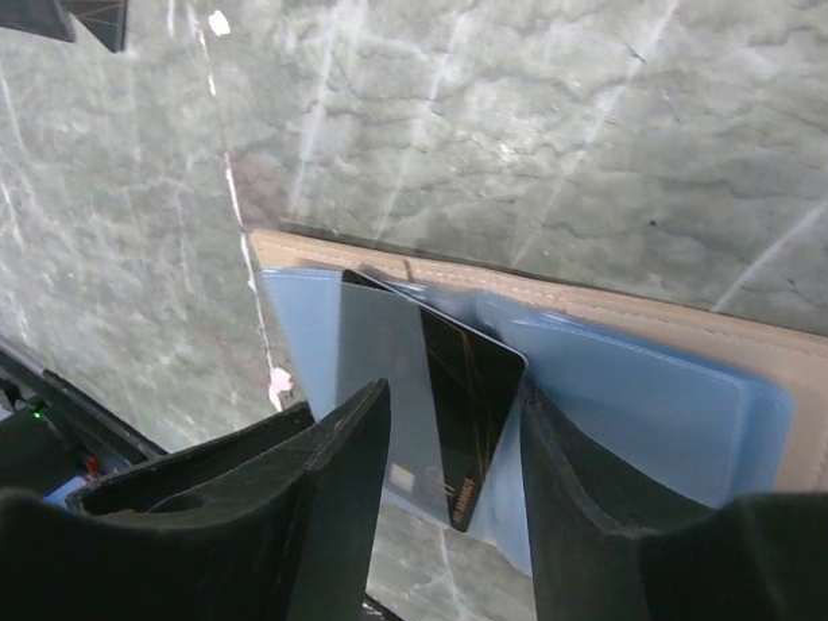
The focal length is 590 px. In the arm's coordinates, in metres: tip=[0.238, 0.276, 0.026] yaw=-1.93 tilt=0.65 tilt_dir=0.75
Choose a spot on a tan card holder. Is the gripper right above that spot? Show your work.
Tan card holder: pixel (819, 365)
Where the gripper would land: (468, 379)
Gap right in the image ≈ 0.074 m
Gap up in the image ≈ 0.031 m
Image right, in the arm's axes = (cos(yaw), sin(yaw)) = (cos(-1.93), sin(-1.93)) = (-0.352, -0.936)
Image up, in the arm's axes = (-sin(yaw), cos(yaw)) = (0.936, -0.352)
Move = gap right · image right + gap up · image up = 0.074 · (-0.352, -0.936) + 0.031 · (0.936, -0.352) = (0.003, -0.080) m
Target = tip + move = (0.238, 0.276) + (0.003, -0.080) = (0.241, 0.196) m
Length of the move = √(0.003² + (-0.080)²) = 0.080 m
Lined up (within 0.02 m)? 0.080 ≥ 0.02, so no
